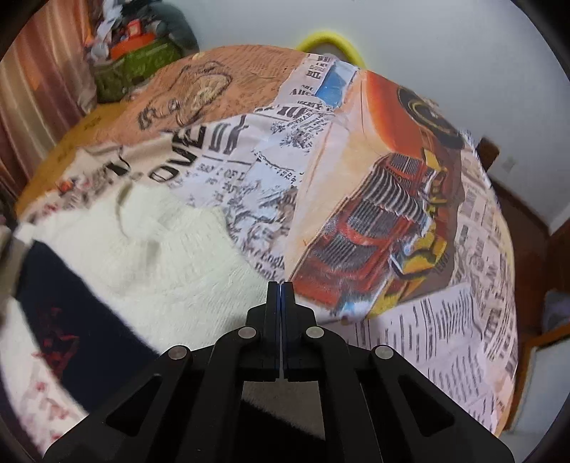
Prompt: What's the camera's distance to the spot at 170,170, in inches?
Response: 9 inches

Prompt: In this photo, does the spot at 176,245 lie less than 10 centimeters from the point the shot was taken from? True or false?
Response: false

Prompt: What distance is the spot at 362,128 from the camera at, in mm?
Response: 294 millimeters

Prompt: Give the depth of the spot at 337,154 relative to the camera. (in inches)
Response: 7 inches

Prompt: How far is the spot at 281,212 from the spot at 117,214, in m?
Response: 0.15 meters

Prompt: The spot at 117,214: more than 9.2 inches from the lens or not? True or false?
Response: false

